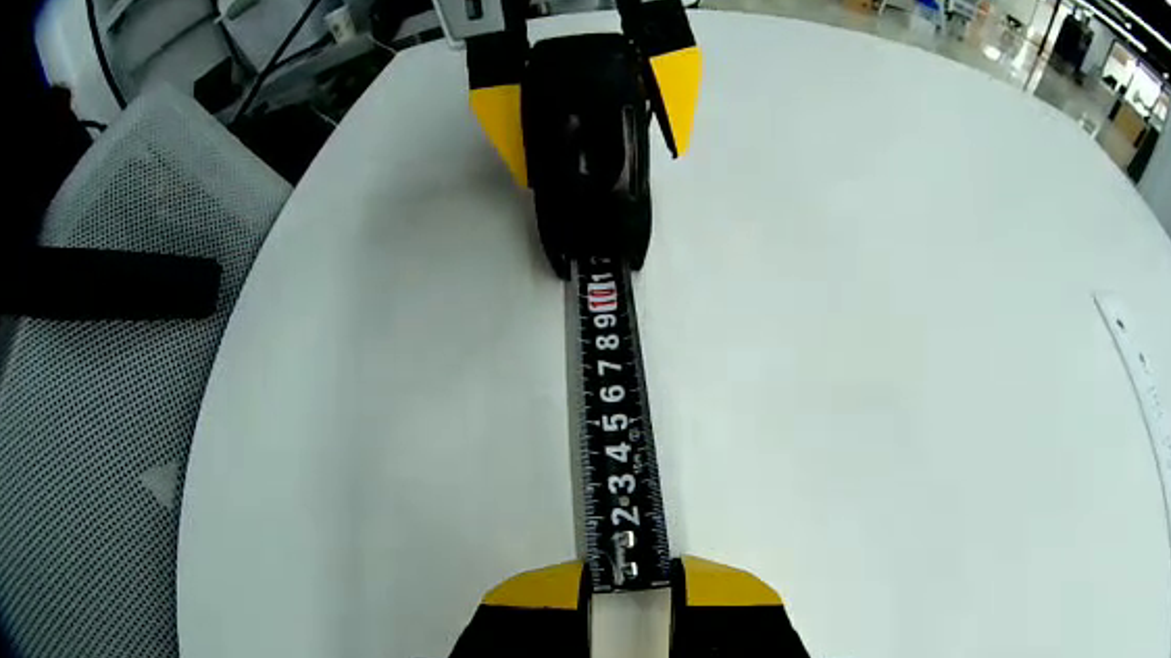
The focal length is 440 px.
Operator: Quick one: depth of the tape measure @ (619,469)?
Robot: The camera is 13.0 cm from the tape measure @ (619,469).
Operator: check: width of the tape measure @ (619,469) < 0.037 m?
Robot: Yes.
